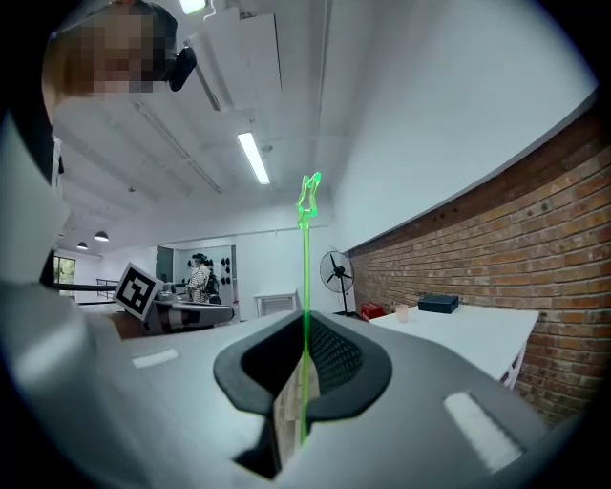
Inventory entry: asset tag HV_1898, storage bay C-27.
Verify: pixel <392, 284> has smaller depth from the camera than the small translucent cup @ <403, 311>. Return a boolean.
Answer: false
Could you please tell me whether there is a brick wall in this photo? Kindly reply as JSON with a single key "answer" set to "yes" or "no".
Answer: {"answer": "yes"}
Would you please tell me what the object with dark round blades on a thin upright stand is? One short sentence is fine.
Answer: It is a standing fan.
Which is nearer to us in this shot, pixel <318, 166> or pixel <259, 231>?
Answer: pixel <318, 166>
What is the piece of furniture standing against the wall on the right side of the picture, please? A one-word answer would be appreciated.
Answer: Table
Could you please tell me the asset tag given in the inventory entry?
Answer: Asset tag HV_1898
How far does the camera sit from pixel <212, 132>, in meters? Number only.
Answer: 1.79
